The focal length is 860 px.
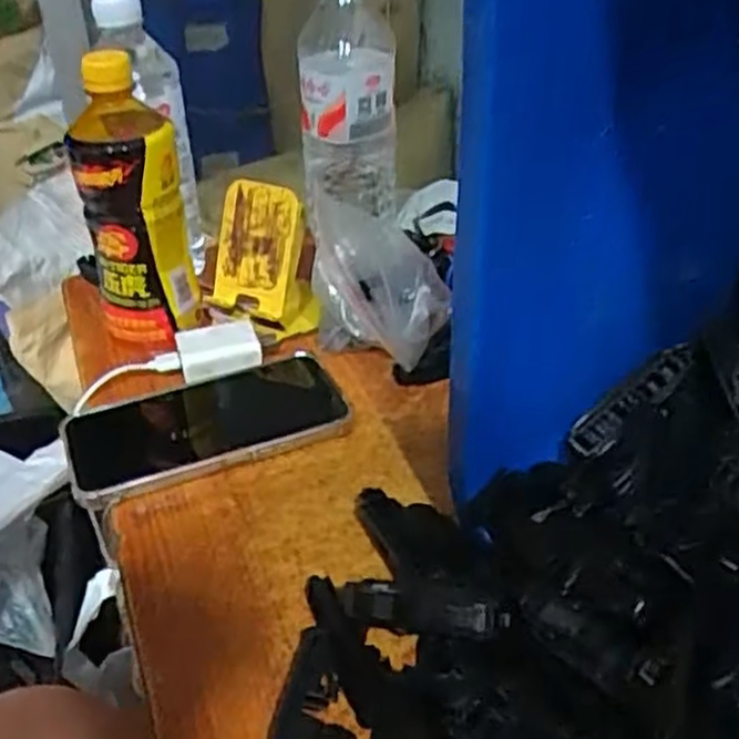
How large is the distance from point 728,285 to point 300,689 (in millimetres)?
304

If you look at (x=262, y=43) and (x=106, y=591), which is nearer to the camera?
(x=106, y=591)

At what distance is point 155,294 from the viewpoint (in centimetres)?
57.2

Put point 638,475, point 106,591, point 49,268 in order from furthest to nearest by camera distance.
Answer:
1. point 49,268
2. point 106,591
3. point 638,475

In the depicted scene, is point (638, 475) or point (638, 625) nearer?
point (638, 625)

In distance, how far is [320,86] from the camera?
0.61 m

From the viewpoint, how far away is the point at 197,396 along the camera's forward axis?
2.037ft

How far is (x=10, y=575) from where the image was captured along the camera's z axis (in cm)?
80.6

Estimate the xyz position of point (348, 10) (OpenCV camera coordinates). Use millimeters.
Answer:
(-14, -239, 579)

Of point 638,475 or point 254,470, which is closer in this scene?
point 638,475

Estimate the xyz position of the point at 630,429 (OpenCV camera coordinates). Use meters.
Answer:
(0.127, 0.029, 0.432)

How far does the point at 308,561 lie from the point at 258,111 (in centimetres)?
165.3

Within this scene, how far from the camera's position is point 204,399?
0.63m

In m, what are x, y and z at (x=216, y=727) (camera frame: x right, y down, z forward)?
(-0.065, 0.151, 0.358)

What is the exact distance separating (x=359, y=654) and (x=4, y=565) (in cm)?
55.4

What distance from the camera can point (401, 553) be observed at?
0.42 meters

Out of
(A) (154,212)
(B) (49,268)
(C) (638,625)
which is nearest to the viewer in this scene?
(C) (638,625)

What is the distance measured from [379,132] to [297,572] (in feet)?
1.12

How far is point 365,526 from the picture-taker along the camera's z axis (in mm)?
450

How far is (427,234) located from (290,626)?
34.2 cm

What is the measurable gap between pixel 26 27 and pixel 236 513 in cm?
158.3

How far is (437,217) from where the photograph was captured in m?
0.65

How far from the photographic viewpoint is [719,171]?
42.3 centimetres
